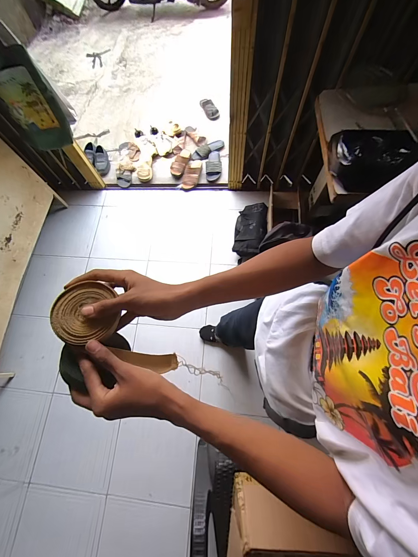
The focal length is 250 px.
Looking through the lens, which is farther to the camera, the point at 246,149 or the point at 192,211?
the point at 192,211

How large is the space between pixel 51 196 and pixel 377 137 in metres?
1.62

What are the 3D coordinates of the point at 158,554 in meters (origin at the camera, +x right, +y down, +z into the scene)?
(-0.237, 1.269, 1.182)

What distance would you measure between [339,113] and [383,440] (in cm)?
105.2

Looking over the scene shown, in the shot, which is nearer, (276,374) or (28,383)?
(276,374)

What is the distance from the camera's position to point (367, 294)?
0.26 metres

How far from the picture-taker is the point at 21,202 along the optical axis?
124.5 centimetres

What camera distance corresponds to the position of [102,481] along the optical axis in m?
1.19

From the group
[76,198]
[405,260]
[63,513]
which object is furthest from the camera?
[76,198]

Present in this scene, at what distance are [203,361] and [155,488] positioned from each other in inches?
23.85

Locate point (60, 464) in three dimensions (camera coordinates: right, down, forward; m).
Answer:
(-0.737, 0.912, 1.228)

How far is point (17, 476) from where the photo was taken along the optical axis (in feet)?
3.88

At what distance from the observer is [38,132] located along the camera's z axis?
1086 millimetres

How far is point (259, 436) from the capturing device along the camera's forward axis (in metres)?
0.31

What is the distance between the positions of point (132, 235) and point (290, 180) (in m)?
1.09

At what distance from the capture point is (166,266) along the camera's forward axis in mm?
1539

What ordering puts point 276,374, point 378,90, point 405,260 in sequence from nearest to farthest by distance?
point 405,260, point 276,374, point 378,90

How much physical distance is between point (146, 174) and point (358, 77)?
123.1cm

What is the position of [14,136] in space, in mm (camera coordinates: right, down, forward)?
(-1016, -742, 1214)

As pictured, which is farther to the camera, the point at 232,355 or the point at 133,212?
the point at 133,212

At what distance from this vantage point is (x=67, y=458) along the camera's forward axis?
4.076 feet

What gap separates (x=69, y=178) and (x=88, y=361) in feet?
5.43

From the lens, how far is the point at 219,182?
5.532ft
